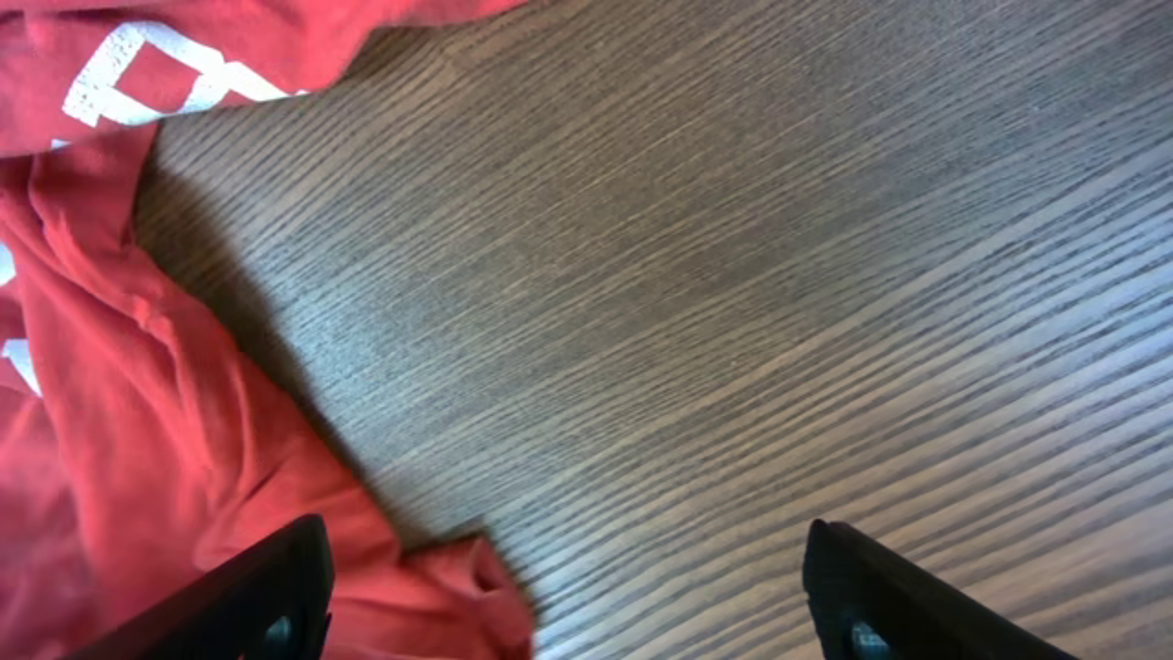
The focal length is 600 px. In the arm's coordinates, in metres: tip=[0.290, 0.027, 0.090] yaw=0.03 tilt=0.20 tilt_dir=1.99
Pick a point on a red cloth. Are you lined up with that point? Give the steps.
Red cloth: pixel (165, 459)
Spot straight below the gripper: (607, 361)
Offset right in the picture ≈ -0.155 m
Offset up in the picture ≈ -0.038 m
Picture right, in the arm's axes = (cos(yaw), sin(yaw)) = (cos(0.03), sin(0.03)) = (1.000, 0.030)
Picture up, in the arm's axes = (-sin(yaw), cos(yaw)) = (-0.030, 1.000)
Move = offset right × picture right + offset up × picture up = -0.155 × (1.000, 0.030) + (-0.038) × (-0.030, 1.000) = (-0.154, -0.043) m
Goal = tip + move = (0.290, 0.027) + (-0.154, -0.043) = (0.136, -0.016) m
Distance to move = √((-0.154)² + (-0.043)²) = 0.160 m
Lined up (within 0.02 m)? 0.160 ≥ 0.02, so no
